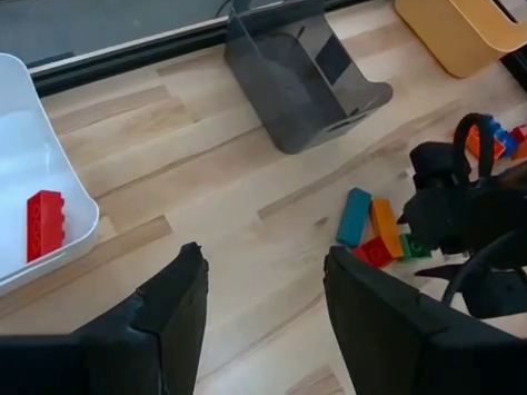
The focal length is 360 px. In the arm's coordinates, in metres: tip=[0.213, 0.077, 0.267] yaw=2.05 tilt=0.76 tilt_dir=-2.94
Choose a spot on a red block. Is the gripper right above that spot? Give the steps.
Red block: at (45, 204)
Where the gripper would land: (174, 317)
Error right in the image: about -0.129 m
Error up in the image: about 0.094 m
Image right, in the arm's axes = (cos(yaw), sin(yaw)) = (cos(2.05), sin(2.05)) = (-0.461, 0.887)
Image up, in the arm's axes = (-sin(yaw), cos(yaw)) = (-0.887, -0.461)
Move = error right * image right + error up * image up = -0.129 * (-0.461, 0.887) + 0.094 * (-0.887, -0.461) = (-0.024, -0.158) m
New position = tip + move = (0.213, 0.077) + (-0.024, -0.158) = (0.189, -0.081) m
Distance to move = sqrt((-0.024)^2 + (-0.158)^2) = 0.160 m
Lined up (within 0.02 m)? 0.160 >= 0.02, so no
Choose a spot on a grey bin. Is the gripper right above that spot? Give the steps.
Grey bin: at (311, 94)
Where the gripper would land: (174, 317)
Error right in the image: about 0.169 m
Error up in the image: about 0.297 m
Image right, in the arm's axes = (cos(yaw), sin(yaw)) = (cos(2.05), sin(2.05)) = (-0.461, 0.887)
Image up, in the arm's axes = (-sin(yaw), cos(yaw)) = (-0.887, -0.461)
Move = error right * image right + error up * image up = 0.169 * (-0.461, 0.887) + 0.297 * (-0.887, -0.461) = (-0.341, 0.013) m
New position = tip + move = (0.213, 0.077) + (-0.341, 0.013) = (-0.128, 0.090) m
Distance to move = sqrt((-0.341)^2 + 0.013^2) = 0.341 m
Lined up (within 0.02 m)? 0.341 >= 0.02, so no
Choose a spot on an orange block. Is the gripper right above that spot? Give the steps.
Orange block: at (385, 227)
Where the gripper would land: (174, 317)
Error right in the image: about 0.245 m
Error up in the image: about 0.106 m
Image right, in the arm's axes = (cos(yaw), sin(yaw)) = (cos(2.05), sin(2.05)) = (-0.461, 0.887)
Image up, in the arm's axes = (-sin(yaw), cos(yaw)) = (-0.887, -0.461)
Move = error right * image right + error up * image up = 0.245 * (-0.461, 0.887) + 0.106 * (-0.887, -0.461) = (-0.207, 0.168) m
New position = tip + move = (0.213, 0.077) + (-0.207, 0.168) = (0.006, 0.245) m
Distance to move = sqrt((-0.207)^2 + 0.168^2) = 0.267 m
Lined up (within 0.02 m)? 0.267 >= 0.02, so no
